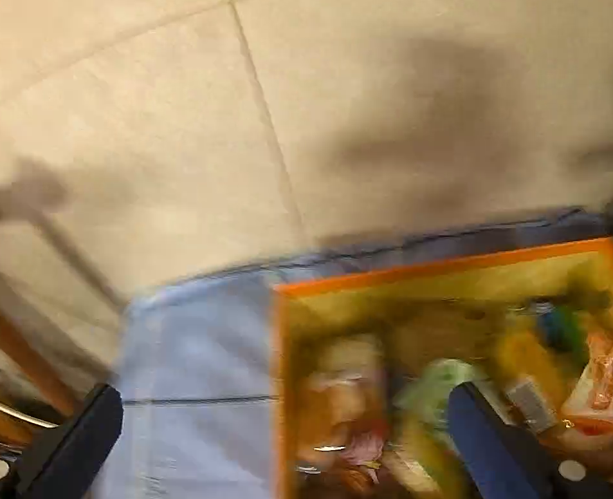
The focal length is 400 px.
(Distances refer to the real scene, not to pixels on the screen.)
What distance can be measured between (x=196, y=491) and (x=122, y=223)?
301 millimetres

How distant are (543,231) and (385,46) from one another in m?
0.300

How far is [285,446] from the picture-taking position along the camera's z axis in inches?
10.31

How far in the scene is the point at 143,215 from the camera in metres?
0.405

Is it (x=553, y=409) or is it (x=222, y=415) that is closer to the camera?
(x=553, y=409)

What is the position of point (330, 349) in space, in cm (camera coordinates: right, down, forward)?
(2.3, 9.0, 35.3)

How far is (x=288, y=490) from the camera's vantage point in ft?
0.798

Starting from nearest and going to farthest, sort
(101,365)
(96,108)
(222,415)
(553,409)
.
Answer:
(553,409) < (96,108) < (222,415) < (101,365)

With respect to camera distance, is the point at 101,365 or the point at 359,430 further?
the point at 101,365

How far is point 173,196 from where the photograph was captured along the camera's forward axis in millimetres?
388

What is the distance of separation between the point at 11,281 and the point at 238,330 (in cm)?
36.7

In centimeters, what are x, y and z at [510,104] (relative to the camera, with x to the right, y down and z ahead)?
(19.0, -13.8, 31.7)

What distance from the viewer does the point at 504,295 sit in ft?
1.189

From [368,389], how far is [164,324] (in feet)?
0.951

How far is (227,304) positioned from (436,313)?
9.81 inches

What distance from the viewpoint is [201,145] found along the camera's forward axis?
0.345m

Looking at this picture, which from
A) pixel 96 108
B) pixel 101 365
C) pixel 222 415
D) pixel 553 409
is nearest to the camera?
pixel 553 409

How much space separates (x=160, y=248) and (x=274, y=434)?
0.248 metres

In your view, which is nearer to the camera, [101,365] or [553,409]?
[553,409]

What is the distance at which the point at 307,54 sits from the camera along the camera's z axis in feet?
0.935

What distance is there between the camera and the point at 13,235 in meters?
0.405

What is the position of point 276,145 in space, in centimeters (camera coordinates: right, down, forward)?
(-2.7, -9.5, 35.2)

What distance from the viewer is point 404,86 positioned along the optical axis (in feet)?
1.012
